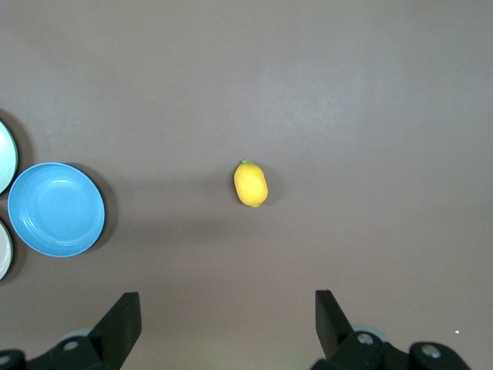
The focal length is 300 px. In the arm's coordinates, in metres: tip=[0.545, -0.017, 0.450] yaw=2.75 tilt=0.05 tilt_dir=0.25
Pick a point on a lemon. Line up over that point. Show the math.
Lemon: pixel (250, 184)
Where the gripper would land: (248, 187)
Offset right in the image ≈ 0.004 m
Offset up in the image ≈ 0.006 m
Image right, in the arm's axes = (cos(yaw), sin(yaw)) = (cos(2.75), sin(2.75)) = (-0.924, 0.382)
Image up, in the arm's axes = (-sin(yaw), cos(yaw)) = (-0.382, -0.924)
Move = offset right × image right + offset up × image up = 0.004 × (-0.924, 0.382) + 0.006 × (-0.382, -0.924) = (-0.006, -0.004) m
Goal = tip + move = (0.545, -0.017) + (-0.006, -0.004) = (0.539, -0.021) m
Length of the move = √((-0.006)² + (-0.004)²) = 0.007 m
Lined up before moving (within 0.02 m)? 0.007 < 0.02, so yes
